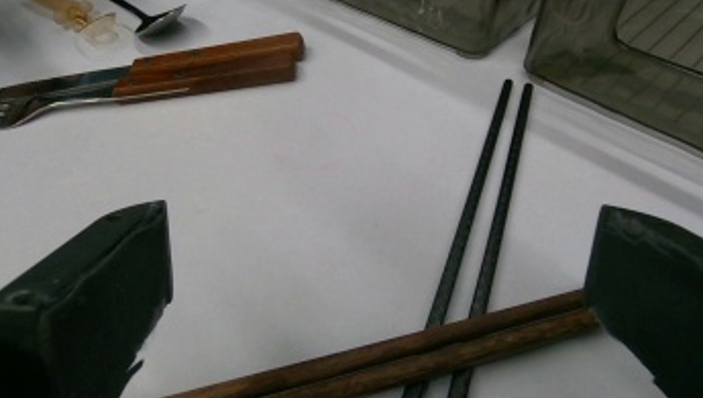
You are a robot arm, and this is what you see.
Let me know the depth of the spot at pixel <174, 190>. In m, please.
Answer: 0.190m.
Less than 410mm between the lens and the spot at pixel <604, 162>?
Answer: Yes.
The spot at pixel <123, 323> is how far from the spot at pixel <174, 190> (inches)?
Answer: 5.1in.
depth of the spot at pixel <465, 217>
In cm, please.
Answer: 17.0cm.
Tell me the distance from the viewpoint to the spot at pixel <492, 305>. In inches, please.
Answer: 5.9in.
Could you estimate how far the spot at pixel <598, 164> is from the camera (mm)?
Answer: 184mm.
